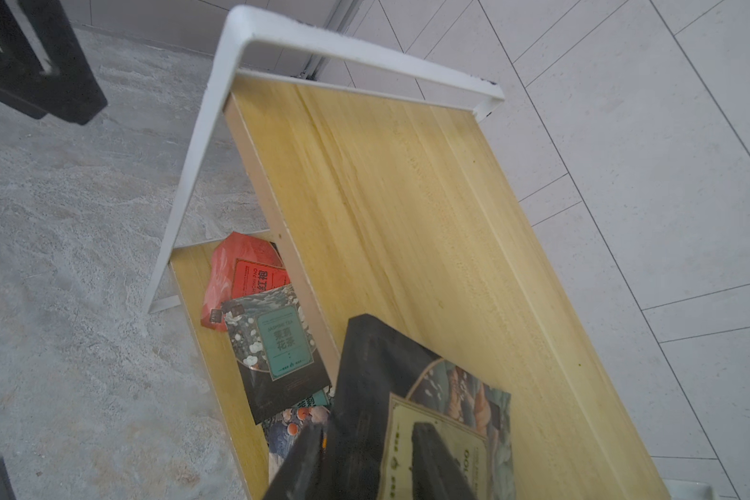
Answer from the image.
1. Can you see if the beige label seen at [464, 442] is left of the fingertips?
No.
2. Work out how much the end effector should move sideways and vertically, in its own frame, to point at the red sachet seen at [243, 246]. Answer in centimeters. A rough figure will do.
Left: 11 centimeters and down: 3 centimeters.
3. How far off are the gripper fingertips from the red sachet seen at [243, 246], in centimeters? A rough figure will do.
~22 centimeters.
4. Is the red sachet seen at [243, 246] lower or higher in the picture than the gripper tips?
Higher.
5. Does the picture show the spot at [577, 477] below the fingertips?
Yes.
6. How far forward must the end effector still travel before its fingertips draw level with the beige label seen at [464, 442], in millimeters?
~6 millimeters.
